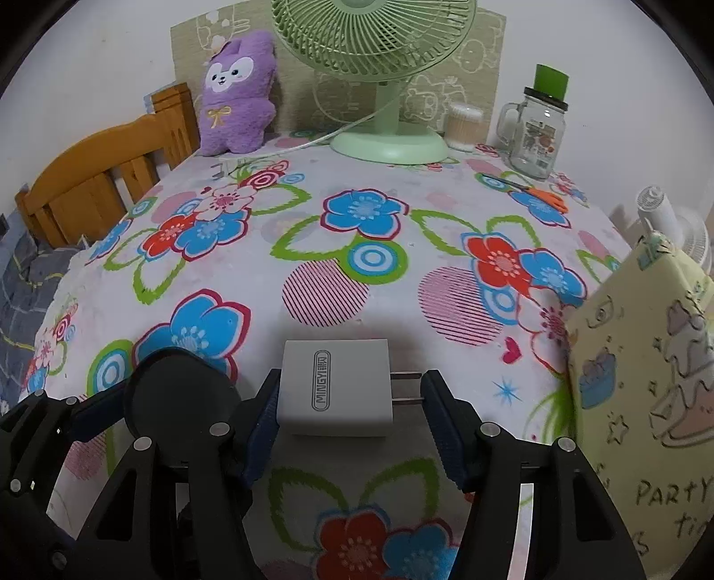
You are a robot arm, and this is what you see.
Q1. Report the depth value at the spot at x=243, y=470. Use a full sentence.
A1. The distance between the lens and the spot at x=243, y=470 is 0.063 m.

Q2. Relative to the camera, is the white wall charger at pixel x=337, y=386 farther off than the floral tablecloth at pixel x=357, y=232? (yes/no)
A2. no

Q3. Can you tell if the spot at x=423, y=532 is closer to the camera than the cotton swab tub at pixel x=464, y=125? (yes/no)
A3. yes

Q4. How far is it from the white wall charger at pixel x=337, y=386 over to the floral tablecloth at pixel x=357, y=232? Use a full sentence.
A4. The distance separating the white wall charger at pixel x=337, y=386 and the floral tablecloth at pixel x=357, y=232 is roughly 0.140 m.

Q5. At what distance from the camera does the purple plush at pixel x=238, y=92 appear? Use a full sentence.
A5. Looking through the camera, the purple plush at pixel x=238, y=92 is about 0.284 m away.

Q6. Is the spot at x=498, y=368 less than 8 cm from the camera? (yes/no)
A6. no

